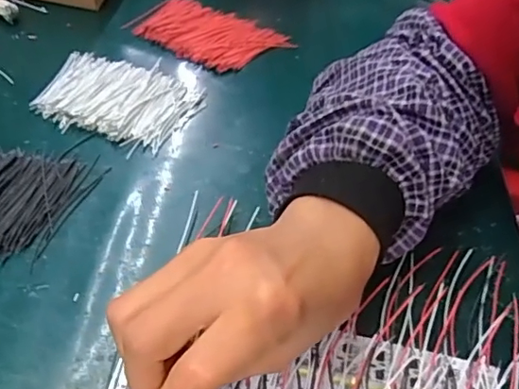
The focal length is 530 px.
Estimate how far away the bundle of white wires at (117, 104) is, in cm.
42.1
